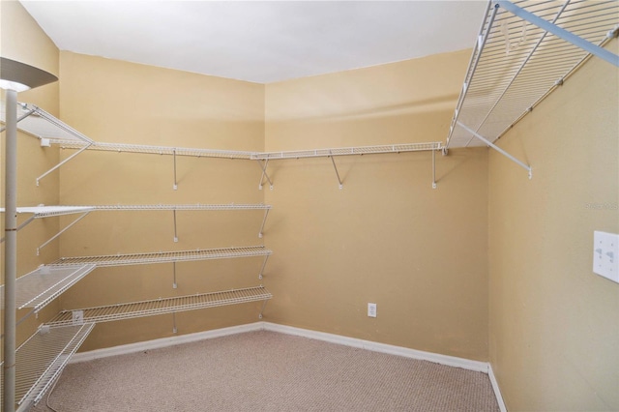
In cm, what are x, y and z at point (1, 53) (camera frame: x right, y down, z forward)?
(-150, -74, 154)

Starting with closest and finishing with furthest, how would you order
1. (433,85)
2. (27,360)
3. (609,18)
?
(609,18), (27,360), (433,85)

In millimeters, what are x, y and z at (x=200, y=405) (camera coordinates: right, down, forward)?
(-609, 1118, 1772)

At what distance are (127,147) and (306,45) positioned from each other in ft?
4.75

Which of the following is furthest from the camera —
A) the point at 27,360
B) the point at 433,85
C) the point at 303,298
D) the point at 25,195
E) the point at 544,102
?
the point at 303,298

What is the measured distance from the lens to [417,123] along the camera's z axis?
7.36 feet

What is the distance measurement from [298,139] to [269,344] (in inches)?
64.9

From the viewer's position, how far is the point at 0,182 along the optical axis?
5.04 ft

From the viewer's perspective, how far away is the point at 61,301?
2189 millimetres

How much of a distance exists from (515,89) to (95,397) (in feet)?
8.51

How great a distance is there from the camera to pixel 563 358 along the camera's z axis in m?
0.97

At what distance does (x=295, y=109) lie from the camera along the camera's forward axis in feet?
8.57

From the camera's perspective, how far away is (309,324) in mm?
2592

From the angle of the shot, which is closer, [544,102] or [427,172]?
[544,102]

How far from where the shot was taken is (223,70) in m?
2.47

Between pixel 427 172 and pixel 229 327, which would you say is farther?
pixel 229 327

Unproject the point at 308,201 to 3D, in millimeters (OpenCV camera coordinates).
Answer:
(-12, -36, 2582)

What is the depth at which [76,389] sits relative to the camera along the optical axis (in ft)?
6.22

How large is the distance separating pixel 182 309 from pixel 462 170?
7.17 feet

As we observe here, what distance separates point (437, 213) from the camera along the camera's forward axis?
7.22ft

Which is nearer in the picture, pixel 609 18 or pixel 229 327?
pixel 609 18

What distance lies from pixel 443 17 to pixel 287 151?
1378mm

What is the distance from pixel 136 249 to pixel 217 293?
0.70 m
